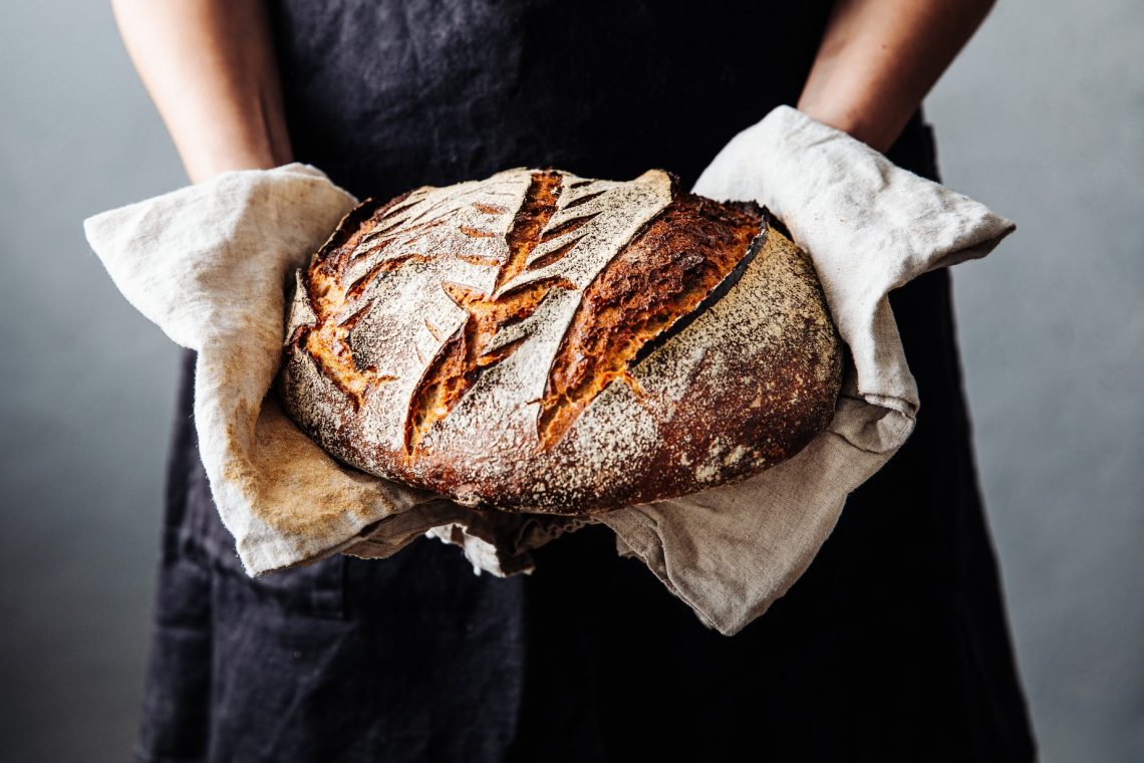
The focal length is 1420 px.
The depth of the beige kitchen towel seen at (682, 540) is 78.6 cm.
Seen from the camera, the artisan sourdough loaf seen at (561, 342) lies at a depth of 71.2 cm.
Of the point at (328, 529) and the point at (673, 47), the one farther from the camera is the point at (673, 47).
